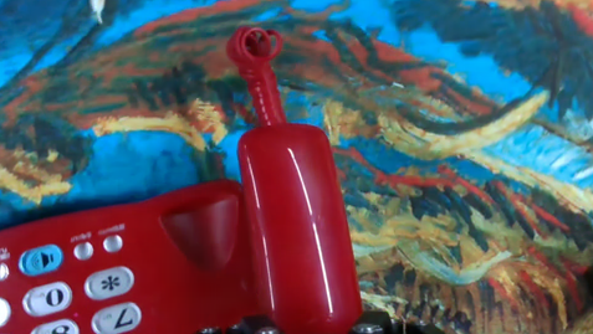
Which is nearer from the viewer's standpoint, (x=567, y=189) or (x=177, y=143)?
(x=177, y=143)

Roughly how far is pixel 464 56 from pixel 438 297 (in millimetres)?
148

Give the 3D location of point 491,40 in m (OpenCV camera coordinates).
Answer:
(0.119, -0.077, 0.339)

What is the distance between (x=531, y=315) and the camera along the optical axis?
343mm

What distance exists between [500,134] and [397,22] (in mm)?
93

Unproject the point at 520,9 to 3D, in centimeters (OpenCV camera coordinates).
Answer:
(13.6, -9.6, 34.0)

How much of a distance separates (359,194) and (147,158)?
0.12 meters

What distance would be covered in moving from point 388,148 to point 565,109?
0.374ft

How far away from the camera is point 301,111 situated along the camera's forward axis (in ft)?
1.08

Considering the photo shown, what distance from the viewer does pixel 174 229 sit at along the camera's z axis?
0.981 ft

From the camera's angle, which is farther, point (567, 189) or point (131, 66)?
point (567, 189)

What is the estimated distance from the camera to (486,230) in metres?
0.34

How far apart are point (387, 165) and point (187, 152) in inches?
4.65

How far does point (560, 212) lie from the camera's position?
0.35 m

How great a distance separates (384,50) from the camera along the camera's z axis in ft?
1.09

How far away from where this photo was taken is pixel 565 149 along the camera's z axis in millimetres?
345

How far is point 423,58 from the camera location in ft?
1.10

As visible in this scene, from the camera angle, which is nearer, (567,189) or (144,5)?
(144,5)

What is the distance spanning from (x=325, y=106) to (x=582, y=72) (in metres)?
0.16

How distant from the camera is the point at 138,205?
0.993ft

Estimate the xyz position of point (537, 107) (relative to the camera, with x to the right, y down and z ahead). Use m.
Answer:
(0.149, -0.037, 0.342)
